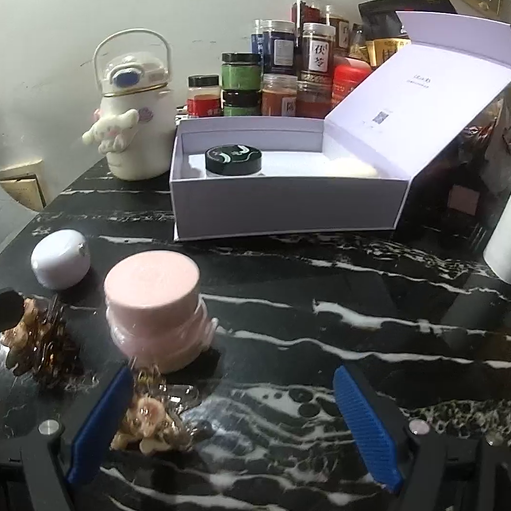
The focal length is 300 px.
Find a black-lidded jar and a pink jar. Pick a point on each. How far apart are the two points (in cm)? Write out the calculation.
Black-lidded jar: at (234, 160), depth ≈ 30.5 cm
Pink jar: at (154, 306), depth ≈ 13.1 cm
Offset across the image ≈ 15.2 cm
Depth offset = 30.5 − 13.1 = 17.4 cm
Straight-line distance = √(offset across the image² + depth offset²) = √(15.2² + 17.4²) = 23.1 cm
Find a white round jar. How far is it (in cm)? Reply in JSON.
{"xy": [61, 263], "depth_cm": 19.4}
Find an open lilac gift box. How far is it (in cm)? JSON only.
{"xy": [284, 208], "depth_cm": 24.6}
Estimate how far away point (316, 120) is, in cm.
39.0
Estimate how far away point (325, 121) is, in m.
0.388
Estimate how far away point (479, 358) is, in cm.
16.2
